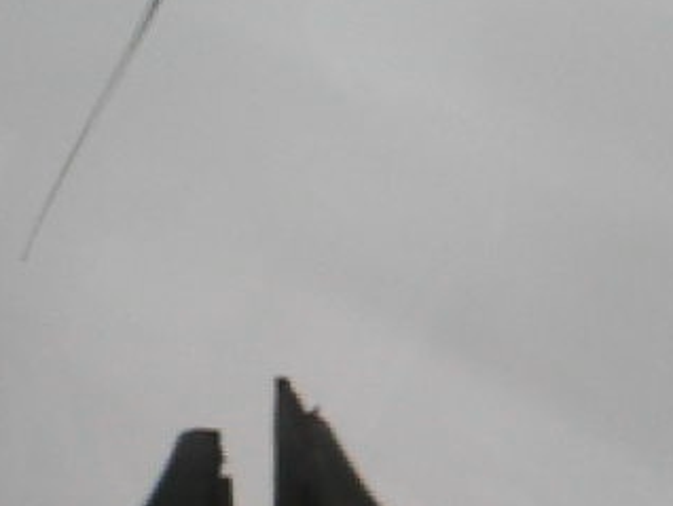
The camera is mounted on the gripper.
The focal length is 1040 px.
How much further away from here is the surface at column 113, row 295 than the surface at column 561, row 462? Round it. Tell me briefly.

Depth difference is 8 cm.

Tell me the distance from the viewpoint to the surface at column 432, row 75. Round it. Tell me briefly.

It's about 36 cm away.

Which sits in front relative to the camera, the surface at column 401, row 320 or the surface at column 185, row 460? Tell me briefly.

Should be the surface at column 185, row 460.

At what distance from the camera does the surface at column 513, row 479 appear? Round it. Tell me briefly.

36 cm.

